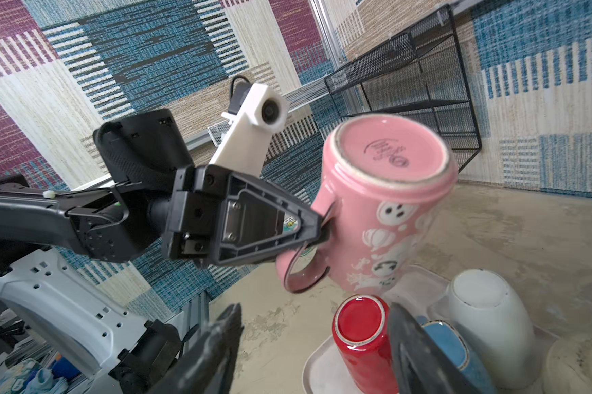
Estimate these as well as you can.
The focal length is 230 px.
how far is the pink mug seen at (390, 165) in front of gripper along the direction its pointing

0.069 meters in the pointing direction.

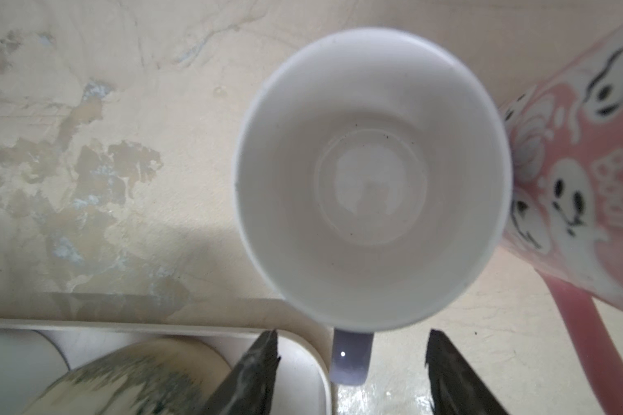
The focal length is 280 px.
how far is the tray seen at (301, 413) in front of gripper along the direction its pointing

0.036 meters in the pointing direction.

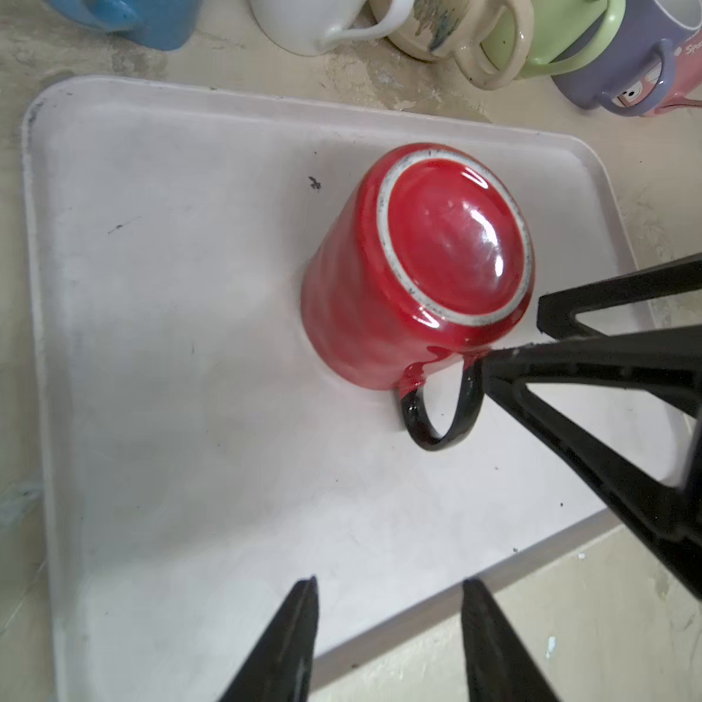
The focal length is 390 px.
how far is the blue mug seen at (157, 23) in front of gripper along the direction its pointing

0.167 meters in the pointing direction.

